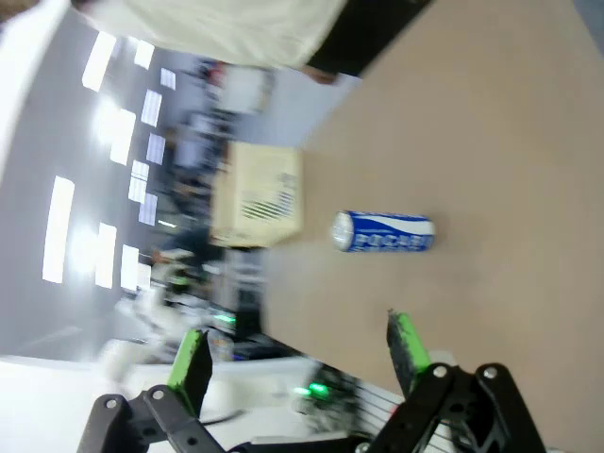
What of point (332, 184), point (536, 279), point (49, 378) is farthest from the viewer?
point (49, 378)

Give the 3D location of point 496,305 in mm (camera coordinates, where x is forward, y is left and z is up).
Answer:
(338, -223, -84)

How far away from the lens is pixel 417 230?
437mm

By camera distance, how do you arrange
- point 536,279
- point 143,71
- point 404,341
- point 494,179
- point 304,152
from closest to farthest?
point 404,341 → point 536,279 → point 494,179 → point 304,152 → point 143,71

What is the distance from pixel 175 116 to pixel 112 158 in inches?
43.69

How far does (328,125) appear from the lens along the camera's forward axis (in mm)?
795

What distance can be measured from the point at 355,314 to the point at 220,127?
14.560ft

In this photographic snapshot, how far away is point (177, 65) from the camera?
4.20m

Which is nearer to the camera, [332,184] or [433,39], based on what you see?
[433,39]

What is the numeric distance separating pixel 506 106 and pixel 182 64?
16.027ft

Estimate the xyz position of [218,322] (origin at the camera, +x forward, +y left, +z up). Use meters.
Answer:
(2.623, 0.680, -0.730)

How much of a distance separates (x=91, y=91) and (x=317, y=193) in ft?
10.77

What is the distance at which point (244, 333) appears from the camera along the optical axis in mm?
2684

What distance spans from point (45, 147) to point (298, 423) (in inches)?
108.77

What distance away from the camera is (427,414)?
3.14 inches

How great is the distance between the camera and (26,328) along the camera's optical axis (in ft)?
6.30

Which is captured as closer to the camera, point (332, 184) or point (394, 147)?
point (394, 147)

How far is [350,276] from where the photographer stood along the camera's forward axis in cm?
67.0

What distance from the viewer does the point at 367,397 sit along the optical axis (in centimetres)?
81.1

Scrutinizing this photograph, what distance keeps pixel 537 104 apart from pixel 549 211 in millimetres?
117

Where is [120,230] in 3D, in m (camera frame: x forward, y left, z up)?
(4.226, 2.520, 0.021)

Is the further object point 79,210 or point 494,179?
point 79,210

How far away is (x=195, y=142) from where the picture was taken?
14.822 ft
